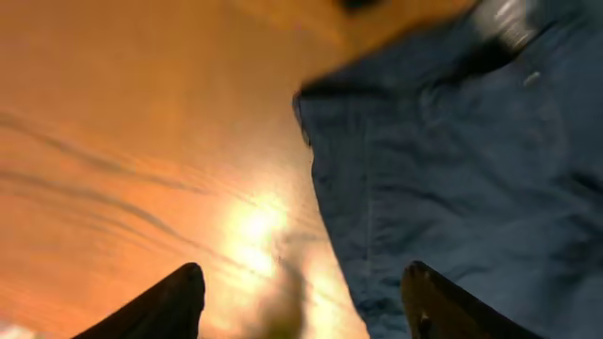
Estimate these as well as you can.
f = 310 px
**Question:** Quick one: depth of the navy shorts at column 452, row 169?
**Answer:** 0.303 m

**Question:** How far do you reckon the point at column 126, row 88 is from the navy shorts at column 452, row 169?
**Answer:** 0.340 m

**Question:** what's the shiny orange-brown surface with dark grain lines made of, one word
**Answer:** wood

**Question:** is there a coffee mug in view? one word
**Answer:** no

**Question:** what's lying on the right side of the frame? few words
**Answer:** dark blue fabric

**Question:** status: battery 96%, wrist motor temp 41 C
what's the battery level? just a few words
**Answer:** 96%

